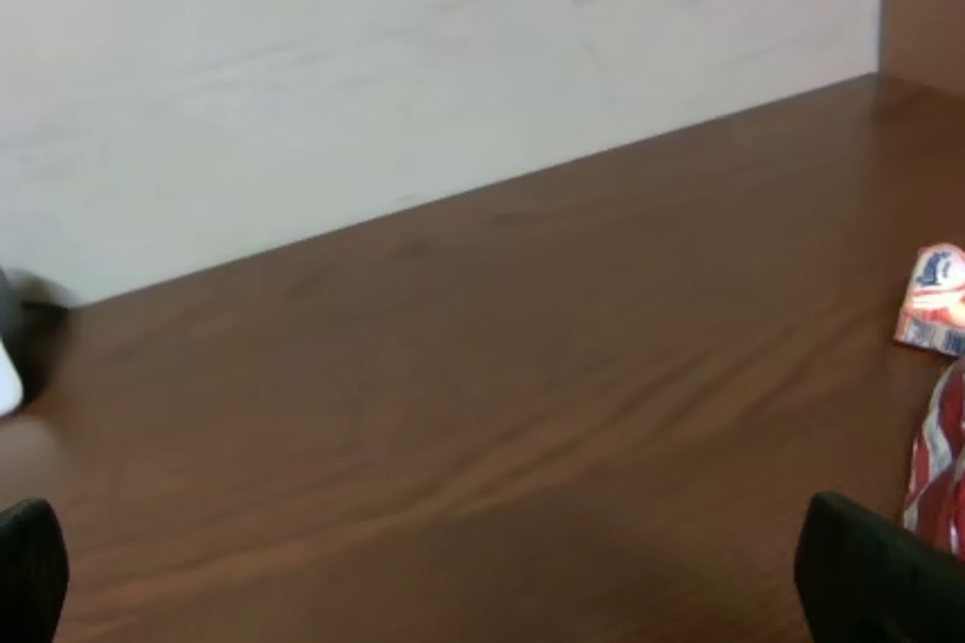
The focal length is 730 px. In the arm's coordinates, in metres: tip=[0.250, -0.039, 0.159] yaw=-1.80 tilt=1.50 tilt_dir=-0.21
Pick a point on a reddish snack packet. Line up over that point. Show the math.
Reddish snack packet: pixel (963, 288)
Going straight down, the gripper lands: below the image
Gap right in the image ~ 0.213 m
Gap up in the image ~ 0.219 m
Image right, in the arm's axes = (cos(yaw), sin(yaw)) = (cos(-1.80), sin(-1.80)) = (-0.227, -0.974)
Image up, in the arm's axes = (-sin(yaw), cos(yaw)) = (0.974, -0.227)
Move = gap right * image right + gap up * image up = 0.213 * (-0.227, -0.974) + 0.219 * (0.974, -0.227) = (0.165, -0.257) m
Goal = tip + move = (0.250, -0.039) + (0.165, -0.257) = (0.415, -0.296) m
Distance to move = sqrt(0.165**2 + (-0.257)**2) = 0.305 m
Lined up before the move (within 0.02 m)? 0.305 >= 0.02, so no
